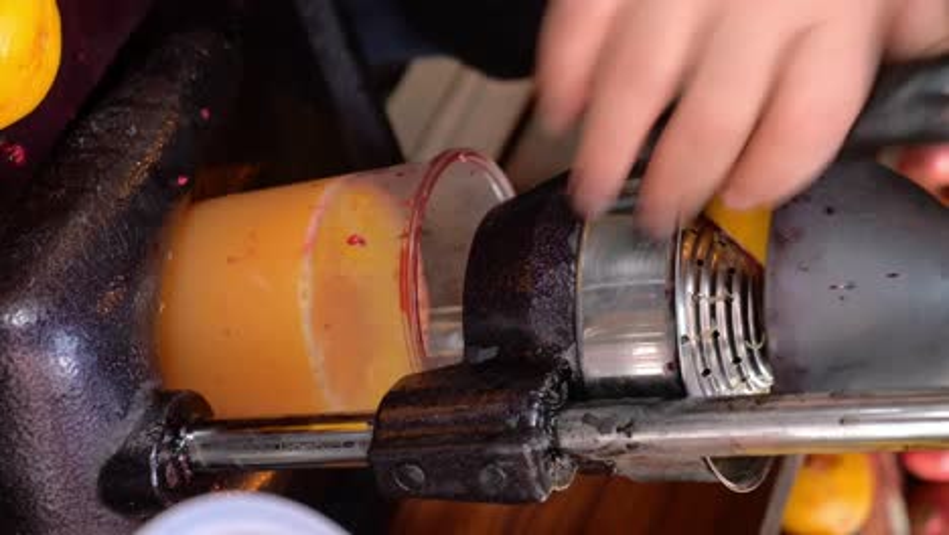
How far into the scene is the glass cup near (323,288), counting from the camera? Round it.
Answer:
25 inches.
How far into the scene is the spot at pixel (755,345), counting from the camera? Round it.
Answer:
22 inches.
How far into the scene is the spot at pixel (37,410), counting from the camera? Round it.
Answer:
22 inches.
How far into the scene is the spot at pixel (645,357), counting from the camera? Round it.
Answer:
22 inches.
